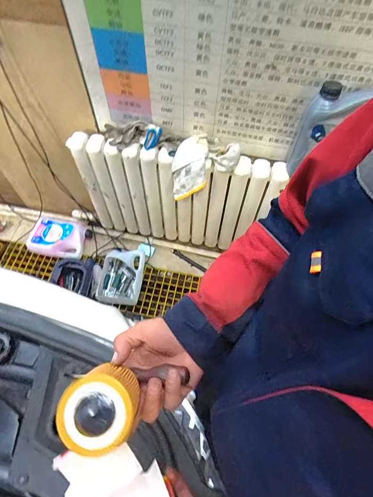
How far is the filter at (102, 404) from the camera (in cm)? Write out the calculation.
Opposite edges: (98, 365), (98, 457)
True span ≈ 9.8 cm
Apparent span = 457 - 365 = 92 px
Focal length ≈ 300 px
Depth = focal length * true span / apparent span = 300 * 9.8 / 92 = 32.0 cm
